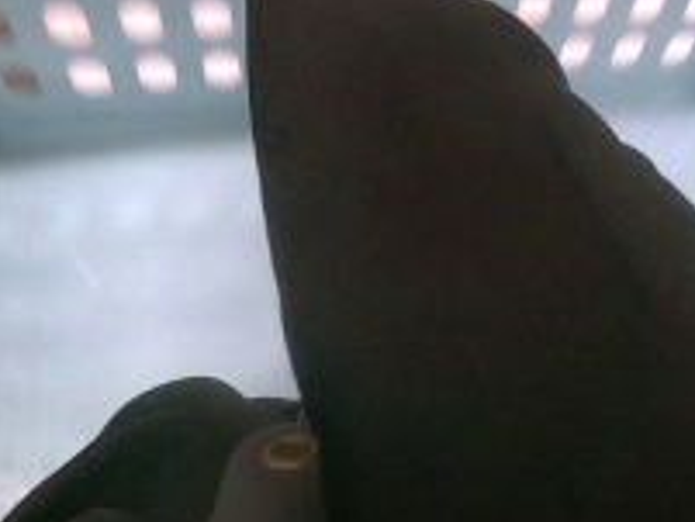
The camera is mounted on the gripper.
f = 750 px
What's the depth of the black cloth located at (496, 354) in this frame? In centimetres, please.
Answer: Maybe 7.6 cm.
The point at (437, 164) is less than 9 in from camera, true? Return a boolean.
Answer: True
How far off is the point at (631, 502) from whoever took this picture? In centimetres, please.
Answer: Close to 6.4 cm.
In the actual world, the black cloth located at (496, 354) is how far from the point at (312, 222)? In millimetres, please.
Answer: ~31 mm
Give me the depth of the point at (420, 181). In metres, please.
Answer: That's 0.093 m.
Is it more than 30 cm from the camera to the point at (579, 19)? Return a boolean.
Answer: False
